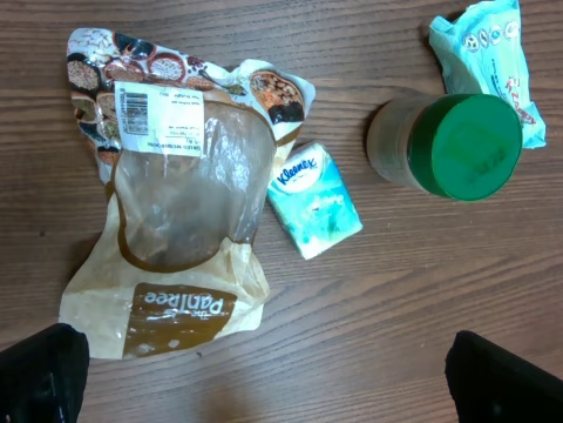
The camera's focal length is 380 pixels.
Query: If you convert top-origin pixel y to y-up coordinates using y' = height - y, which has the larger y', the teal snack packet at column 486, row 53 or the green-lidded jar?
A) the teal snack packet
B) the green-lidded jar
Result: A
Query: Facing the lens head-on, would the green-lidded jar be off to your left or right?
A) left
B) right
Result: A
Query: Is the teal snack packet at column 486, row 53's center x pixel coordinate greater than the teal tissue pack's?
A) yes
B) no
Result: A
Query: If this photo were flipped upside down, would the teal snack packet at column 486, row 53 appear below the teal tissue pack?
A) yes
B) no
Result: A
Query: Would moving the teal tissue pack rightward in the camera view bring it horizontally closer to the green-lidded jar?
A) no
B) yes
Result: B
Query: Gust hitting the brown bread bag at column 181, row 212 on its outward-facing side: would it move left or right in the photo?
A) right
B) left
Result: A
